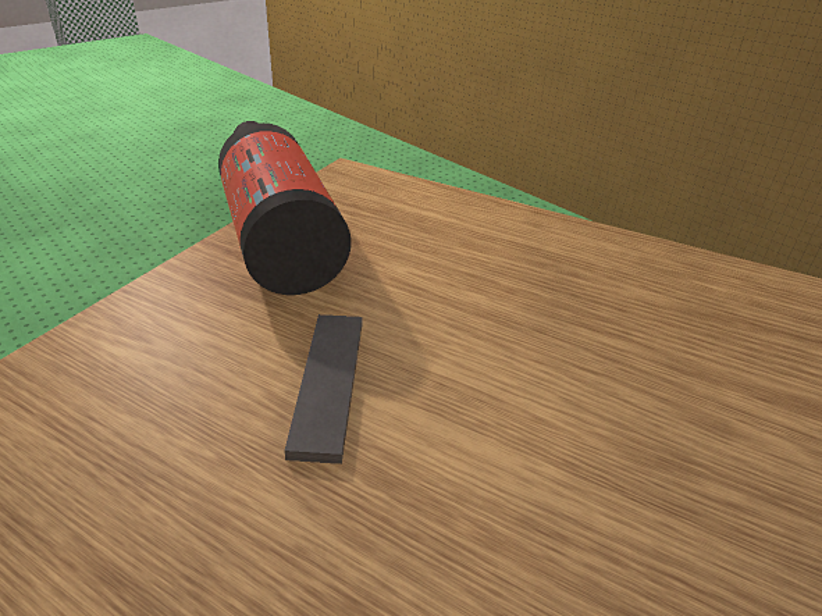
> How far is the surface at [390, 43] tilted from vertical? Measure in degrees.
0 degrees.
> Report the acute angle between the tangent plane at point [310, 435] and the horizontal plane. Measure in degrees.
0 degrees.
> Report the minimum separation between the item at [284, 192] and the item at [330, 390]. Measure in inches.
1.3 inches.
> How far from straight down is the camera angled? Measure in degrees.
53 degrees.
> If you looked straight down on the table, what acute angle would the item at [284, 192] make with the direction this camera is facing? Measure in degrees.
23 degrees.
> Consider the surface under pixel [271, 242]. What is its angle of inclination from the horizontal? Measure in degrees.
90 degrees.
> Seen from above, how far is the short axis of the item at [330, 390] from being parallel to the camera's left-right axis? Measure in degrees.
0 degrees.
